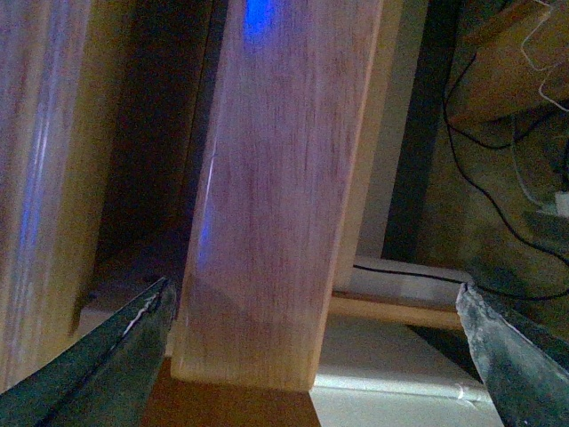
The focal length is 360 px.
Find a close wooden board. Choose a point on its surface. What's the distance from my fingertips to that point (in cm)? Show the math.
Where the fingertips would meet: at (315, 293), depth ≈ 10.2 cm
Close wooden board: at (297, 58), depth ≈ 10.1 cm
Ahead = object depth − fingertip depth = 10.1 − 10.2 = -0.1 cm
Right of the fingertips ≈ -0.5 cm
Down from the fingertips ≈ -6.7 cm
Straight-line distance = √(ahead² + right² + down²) = √((-0.1)² + (-0.5)² + (-6.7)²) = 6.7 cm
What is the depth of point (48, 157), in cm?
9.4
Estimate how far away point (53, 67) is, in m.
0.091
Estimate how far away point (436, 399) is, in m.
0.518
